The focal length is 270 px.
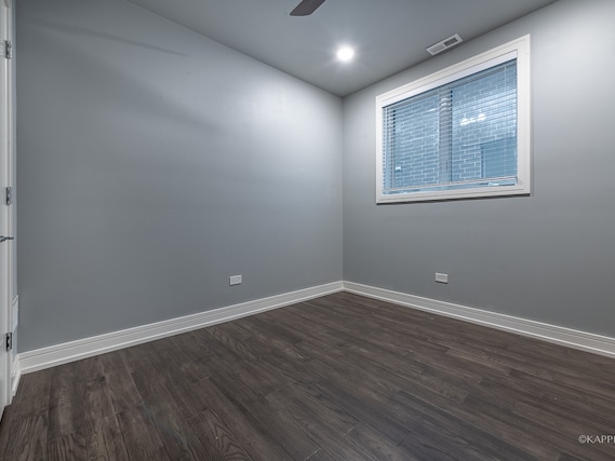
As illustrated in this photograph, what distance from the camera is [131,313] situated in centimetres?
239

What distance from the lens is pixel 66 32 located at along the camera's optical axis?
6.95 ft

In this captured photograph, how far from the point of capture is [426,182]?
3165 mm

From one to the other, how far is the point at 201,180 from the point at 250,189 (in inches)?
21.4

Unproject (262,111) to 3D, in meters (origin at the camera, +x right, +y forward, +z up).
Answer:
(-0.53, 3.21, 1.42)

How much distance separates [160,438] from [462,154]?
3404mm

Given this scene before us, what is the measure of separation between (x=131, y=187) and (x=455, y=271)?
3.31 meters

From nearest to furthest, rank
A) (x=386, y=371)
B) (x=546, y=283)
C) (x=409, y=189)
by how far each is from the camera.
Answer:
(x=386, y=371), (x=546, y=283), (x=409, y=189)

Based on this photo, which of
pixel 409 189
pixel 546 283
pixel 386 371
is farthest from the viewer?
pixel 409 189

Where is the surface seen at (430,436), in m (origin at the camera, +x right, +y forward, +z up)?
(0.61, 1.28, -1.02)

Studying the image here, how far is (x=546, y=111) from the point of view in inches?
88.4

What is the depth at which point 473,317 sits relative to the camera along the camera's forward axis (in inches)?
106

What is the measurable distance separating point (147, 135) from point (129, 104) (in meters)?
0.27

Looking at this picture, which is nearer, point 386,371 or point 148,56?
point 386,371

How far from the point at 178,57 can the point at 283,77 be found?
126cm

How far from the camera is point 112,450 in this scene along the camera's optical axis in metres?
1.29

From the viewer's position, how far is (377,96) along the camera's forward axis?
3.59 meters

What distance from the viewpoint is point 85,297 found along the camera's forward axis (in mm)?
2194

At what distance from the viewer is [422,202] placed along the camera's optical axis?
3166mm

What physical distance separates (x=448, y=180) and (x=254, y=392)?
9.25 feet

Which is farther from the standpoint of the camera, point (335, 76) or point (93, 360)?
point (335, 76)

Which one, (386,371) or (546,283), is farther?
(546,283)

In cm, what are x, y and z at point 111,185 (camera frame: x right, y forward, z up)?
(-161, 229, 38)
